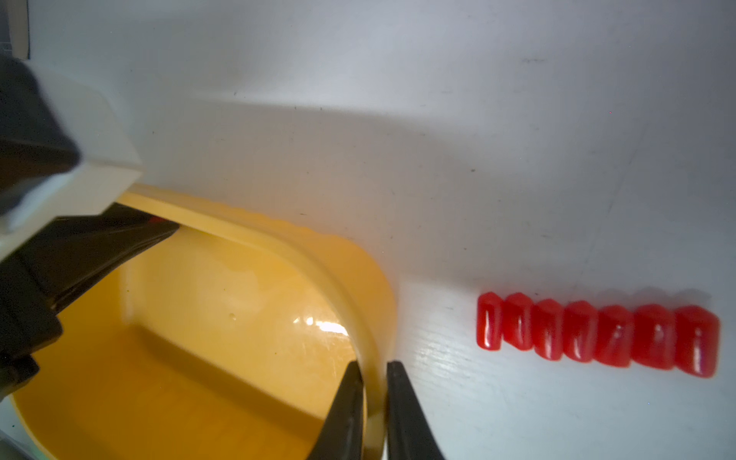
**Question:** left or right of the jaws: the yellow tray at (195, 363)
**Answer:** Left.

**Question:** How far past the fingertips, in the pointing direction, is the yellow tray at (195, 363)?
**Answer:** Around 6.7 centimetres to go.

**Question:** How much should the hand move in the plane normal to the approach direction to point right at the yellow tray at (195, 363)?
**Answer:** It's 13.1 centimetres to the left and 8.3 centimetres down.

